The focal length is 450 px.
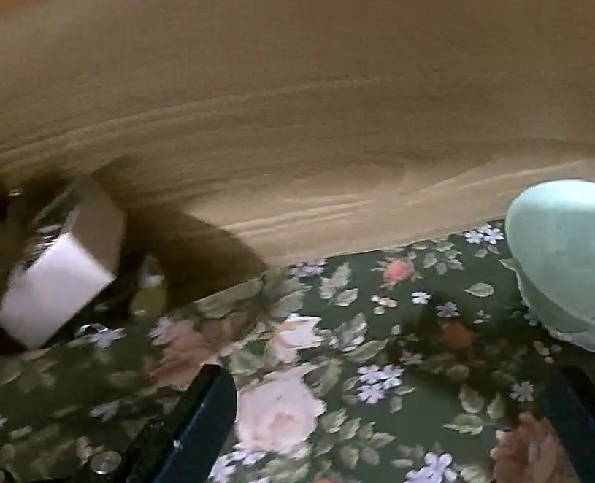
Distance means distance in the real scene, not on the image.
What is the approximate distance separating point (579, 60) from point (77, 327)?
33.6 centimetres

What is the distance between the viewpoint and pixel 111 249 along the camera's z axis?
8.45 inches

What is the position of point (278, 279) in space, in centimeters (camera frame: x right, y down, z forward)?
(-1.2, 2.3, 27.3)

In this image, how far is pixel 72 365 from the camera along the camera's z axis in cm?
18.6

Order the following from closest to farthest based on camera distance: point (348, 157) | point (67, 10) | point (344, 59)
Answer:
1. point (67, 10)
2. point (344, 59)
3. point (348, 157)

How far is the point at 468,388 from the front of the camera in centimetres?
22.4

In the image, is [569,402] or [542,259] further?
[542,259]

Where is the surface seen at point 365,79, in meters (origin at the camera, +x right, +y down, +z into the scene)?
(0.034, -0.088, 0.230)

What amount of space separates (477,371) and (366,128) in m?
0.15

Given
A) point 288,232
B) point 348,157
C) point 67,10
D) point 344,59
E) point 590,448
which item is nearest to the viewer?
point 590,448

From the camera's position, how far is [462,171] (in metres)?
0.29

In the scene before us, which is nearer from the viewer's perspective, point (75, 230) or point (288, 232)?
point (75, 230)

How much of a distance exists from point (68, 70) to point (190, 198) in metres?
0.11

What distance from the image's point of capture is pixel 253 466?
20.5 centimetres

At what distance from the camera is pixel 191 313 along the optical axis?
0.748 ft

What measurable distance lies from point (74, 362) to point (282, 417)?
0.11m

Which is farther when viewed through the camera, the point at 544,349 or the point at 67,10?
the point at 544,349

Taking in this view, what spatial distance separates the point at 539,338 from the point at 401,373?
0.09 metres

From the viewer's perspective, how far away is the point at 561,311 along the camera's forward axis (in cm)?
20.3

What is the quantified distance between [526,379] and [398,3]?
217 mm

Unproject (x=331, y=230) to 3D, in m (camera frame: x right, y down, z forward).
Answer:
(0.023, -0.007, 0.299)

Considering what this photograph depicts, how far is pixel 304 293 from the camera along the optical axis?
0.943 ft

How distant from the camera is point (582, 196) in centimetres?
27.4
